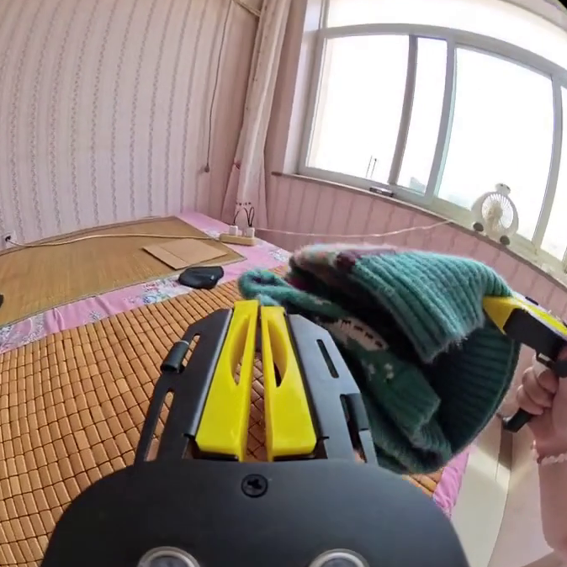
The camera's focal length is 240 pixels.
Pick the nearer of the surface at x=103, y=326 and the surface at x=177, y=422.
the surface at x=177, y=422
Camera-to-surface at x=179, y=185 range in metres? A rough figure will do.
~1.7m
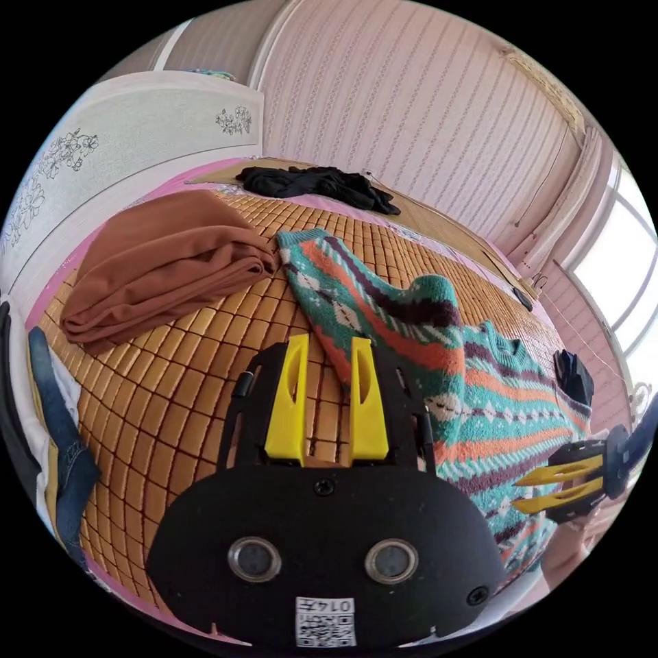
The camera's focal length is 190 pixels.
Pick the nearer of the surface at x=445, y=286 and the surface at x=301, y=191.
the surface at x=445, y=286
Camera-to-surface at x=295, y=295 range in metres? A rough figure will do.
~0.3m
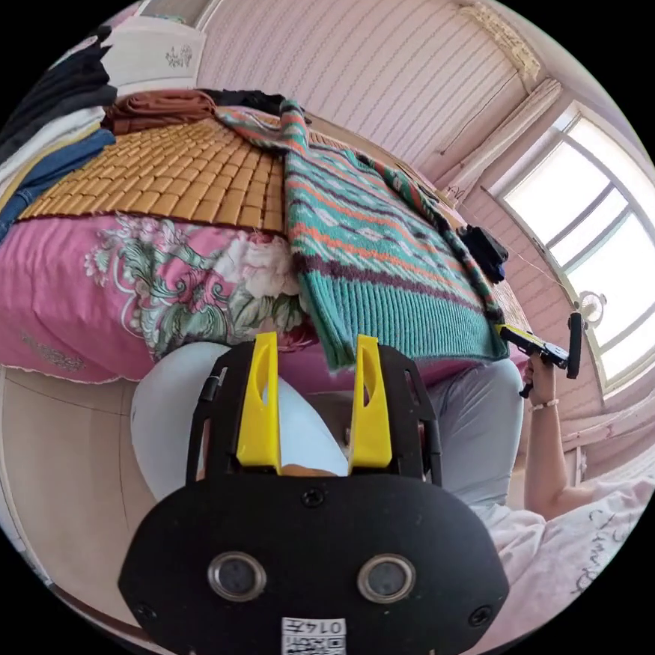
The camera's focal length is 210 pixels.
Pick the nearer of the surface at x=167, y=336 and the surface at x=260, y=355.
the surface at x=260, y=355
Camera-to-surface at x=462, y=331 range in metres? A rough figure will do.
~0.3m
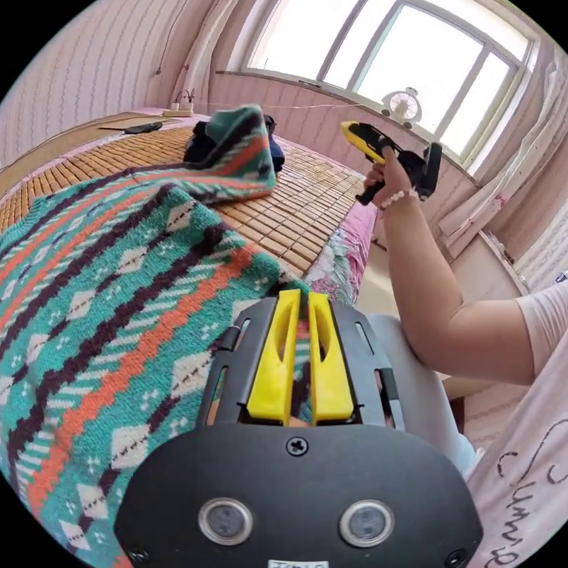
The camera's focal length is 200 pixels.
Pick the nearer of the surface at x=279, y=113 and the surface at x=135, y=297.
the surface at x=135, y=297
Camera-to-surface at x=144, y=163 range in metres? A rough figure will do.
~0.4m
